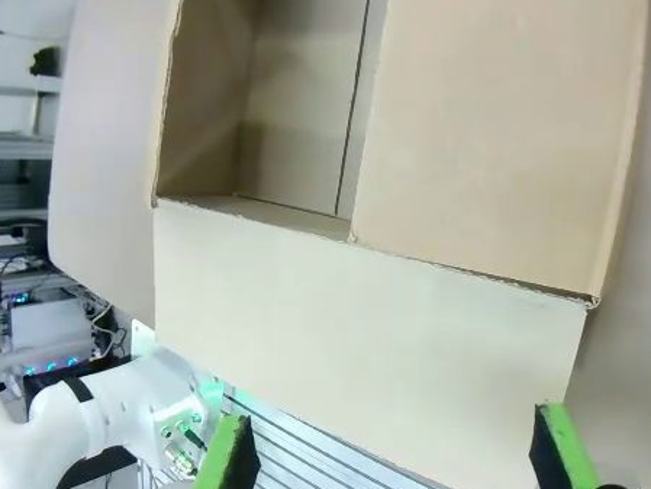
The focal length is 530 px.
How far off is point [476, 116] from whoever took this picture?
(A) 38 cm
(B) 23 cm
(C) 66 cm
(B) 23 cm
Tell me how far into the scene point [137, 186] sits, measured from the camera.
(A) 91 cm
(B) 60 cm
(B) 60 cm
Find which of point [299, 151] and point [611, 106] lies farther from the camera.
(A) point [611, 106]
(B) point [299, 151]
(B) point [299, 151]
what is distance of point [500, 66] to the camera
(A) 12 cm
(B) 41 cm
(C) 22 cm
(C) 22 cm
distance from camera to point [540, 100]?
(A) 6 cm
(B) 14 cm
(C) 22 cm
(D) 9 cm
(C) 22 cm
